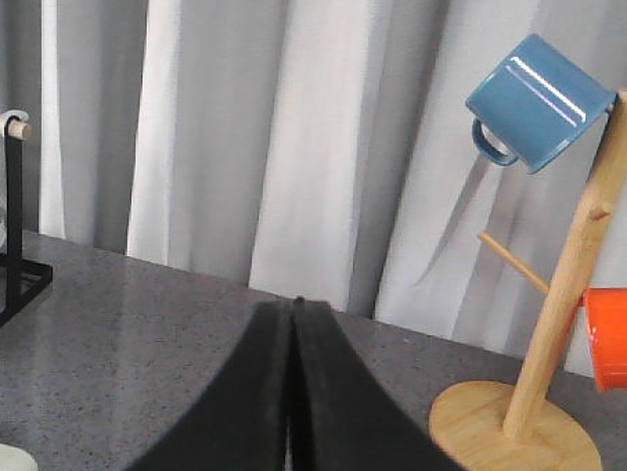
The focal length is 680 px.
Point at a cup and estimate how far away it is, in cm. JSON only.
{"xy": [537, 101], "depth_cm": 42.8}
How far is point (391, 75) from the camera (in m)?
0.612
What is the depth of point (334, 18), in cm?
59.0
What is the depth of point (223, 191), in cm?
69.8
